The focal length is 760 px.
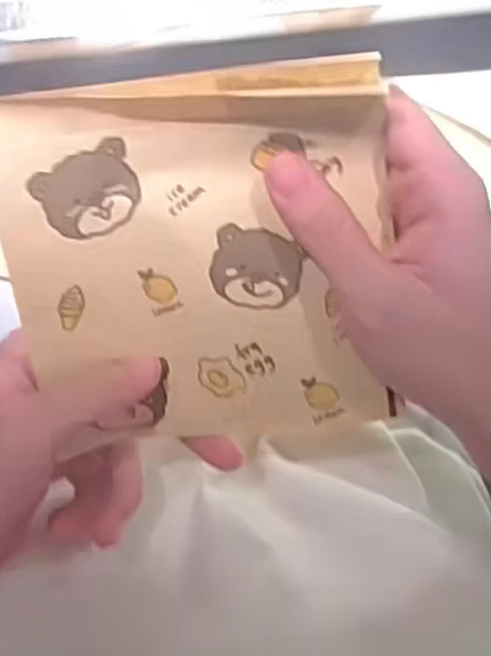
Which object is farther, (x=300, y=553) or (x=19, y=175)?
(x=300, y=553)

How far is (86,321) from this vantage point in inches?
11.22

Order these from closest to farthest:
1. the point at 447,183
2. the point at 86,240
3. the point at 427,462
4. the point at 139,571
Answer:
the point at 447,183 < the point at 86,240 < the point at 139,571 < the point at 427,462

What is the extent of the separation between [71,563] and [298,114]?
19.3 centimetres

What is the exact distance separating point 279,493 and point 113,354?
95 mm

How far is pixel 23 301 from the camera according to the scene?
27.5 centimetres

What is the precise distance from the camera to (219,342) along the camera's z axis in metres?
0.289

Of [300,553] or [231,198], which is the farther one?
[300,553]

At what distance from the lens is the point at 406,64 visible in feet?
2.554

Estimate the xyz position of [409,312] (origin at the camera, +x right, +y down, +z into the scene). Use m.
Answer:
(0.053, -0.005, 0.252)

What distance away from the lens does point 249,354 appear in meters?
0.288

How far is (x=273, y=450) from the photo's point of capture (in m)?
0.341

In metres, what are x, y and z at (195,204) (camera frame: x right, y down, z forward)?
(-0.018, -0.044, 0.269)

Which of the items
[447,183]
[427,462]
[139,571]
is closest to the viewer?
[447,183]

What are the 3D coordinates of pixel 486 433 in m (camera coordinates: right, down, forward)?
(0.084, 0.036, 0.275)

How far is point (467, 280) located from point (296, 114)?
0.079m

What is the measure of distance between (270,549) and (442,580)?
0.213ft

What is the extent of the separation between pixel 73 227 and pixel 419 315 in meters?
0.125

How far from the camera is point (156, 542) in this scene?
314 mm

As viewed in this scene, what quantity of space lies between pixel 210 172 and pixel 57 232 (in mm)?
60

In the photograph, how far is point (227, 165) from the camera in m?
0.263

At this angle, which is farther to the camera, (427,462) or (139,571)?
(427,462)

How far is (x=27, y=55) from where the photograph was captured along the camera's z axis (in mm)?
542
